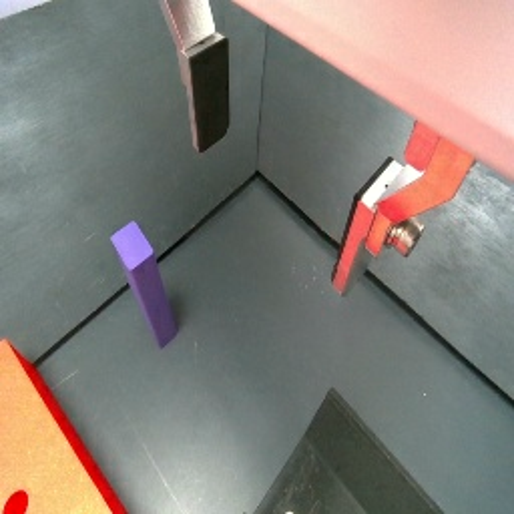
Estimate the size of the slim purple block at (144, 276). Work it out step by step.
True span ~ 10.1 cm
Opposite edges: (125, 228), (170, 340)
Apparent span = sqrt((170 - 125)**2 + (340 - 228)**2) = 121 px
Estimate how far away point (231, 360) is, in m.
0.30
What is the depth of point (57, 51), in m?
0.29
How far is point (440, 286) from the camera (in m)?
0.30
